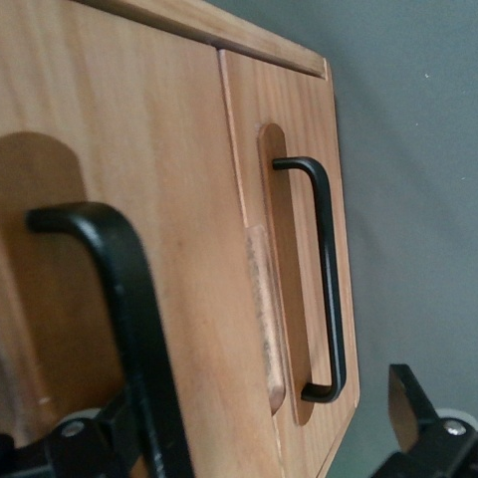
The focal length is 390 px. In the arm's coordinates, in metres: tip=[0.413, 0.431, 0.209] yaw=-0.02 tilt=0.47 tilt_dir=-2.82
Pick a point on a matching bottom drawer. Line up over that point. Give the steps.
Matching bottom drawer: pixel (291, 119)
Spot straight below the gripper: (392, 233)
Error right in the picture ≈ -0.056 m
Error up in the picture ≈ 0.101 m
Picture right, in the arm's axes = (cos(yaw), sin(yaw)) = (cos(-0.02), sin(-0.02)) = (1.000, -0.020)
Picture up, in the arm's axes = (-sin(yaw), cos(yaw)) = (0.020, 1.000)
Move = error right × picture right + error up × picture up = -0.056 × (1.000, -0.020) + 0.101 × (0.020, 1.000) = (-0.054, 0.102) m
Goal = tip + move = (0.413, 0.431) + (-0.054, 0.102) = (0.359, 0.533) m
Length of the move = √((-0.054)² + 0.102²) = 0.115 m
Lined up before moving (within 0.02 m)? 0.115 ≥ 0.02, so no
